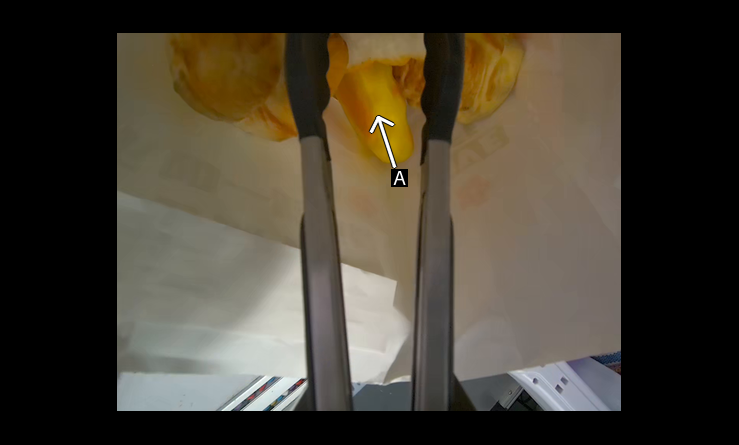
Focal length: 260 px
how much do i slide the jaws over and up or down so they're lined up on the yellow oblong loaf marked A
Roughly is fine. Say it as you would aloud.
left: two millimetres / up: seventy-one millimetres

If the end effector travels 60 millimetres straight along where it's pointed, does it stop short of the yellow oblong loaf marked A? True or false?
true

